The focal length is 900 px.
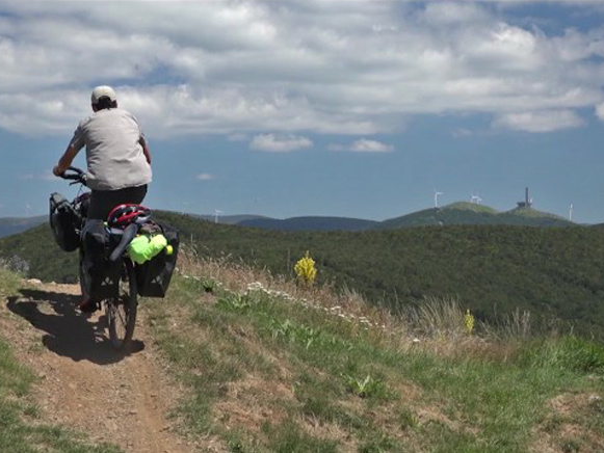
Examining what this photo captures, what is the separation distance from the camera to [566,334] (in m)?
13.7

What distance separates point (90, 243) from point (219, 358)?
5.48 feet

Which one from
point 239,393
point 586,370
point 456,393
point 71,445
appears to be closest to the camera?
point 71,445

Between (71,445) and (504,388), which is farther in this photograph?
(504,388)

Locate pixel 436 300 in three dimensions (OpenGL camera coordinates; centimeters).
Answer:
(220, -122, -1472)

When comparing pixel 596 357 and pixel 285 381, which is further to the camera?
pixel 596 357

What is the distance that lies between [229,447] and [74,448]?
1.28 m

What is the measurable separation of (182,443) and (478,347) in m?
6.31

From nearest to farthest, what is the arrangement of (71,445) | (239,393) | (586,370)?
(71,445) < (239,393) < (586,370)

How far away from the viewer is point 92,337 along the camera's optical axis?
9.27 m

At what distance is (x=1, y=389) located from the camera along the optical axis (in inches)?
295

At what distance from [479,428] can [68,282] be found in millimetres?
5836

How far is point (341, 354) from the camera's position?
1011cm

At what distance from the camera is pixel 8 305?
30.8ft

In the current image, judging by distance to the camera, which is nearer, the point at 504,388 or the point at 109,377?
the point at 109,377

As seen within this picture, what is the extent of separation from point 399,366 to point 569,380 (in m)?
2.21

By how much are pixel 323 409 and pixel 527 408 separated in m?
2.62

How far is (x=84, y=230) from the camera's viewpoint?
28.2 feet

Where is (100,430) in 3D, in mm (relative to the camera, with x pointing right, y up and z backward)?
(-1644, -1666, -7331)

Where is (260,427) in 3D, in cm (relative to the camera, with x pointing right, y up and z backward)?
(-36, -175, -783)

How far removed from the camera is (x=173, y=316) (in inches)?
386

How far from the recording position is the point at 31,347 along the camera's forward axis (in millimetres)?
8556

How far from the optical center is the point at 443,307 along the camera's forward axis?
14.5 m
